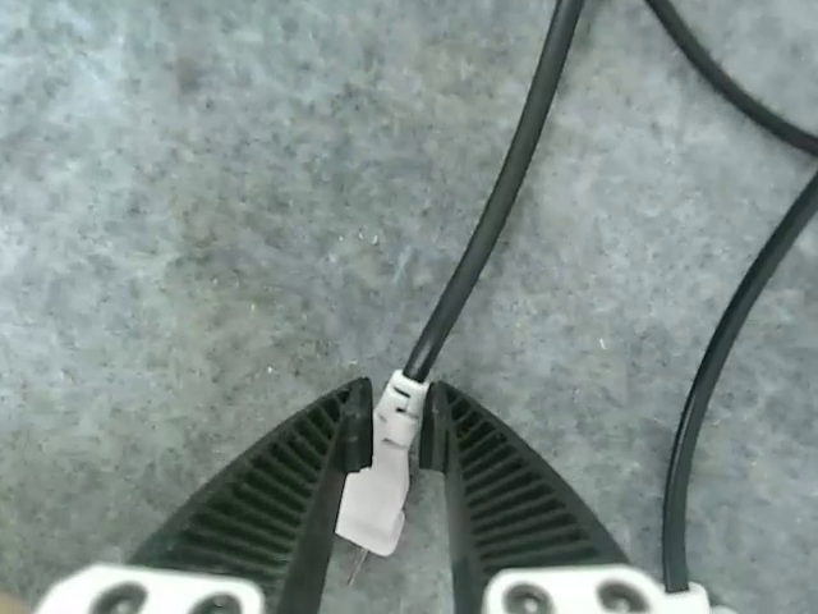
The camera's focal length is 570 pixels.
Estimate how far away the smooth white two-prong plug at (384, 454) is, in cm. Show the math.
Actual size ~ 4.0 cm
Opposite edges: (364, 548), (403, 375)
Size in the image = sqrt((403 - 364)**2 + (548 - 375)**2) = 177 px
Depth = focal length * actual size / size in the image = 570 * 4.0 / 177 = 12.9 cm
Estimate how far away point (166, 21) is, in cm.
13.6
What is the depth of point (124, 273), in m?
0.140
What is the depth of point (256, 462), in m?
0.099
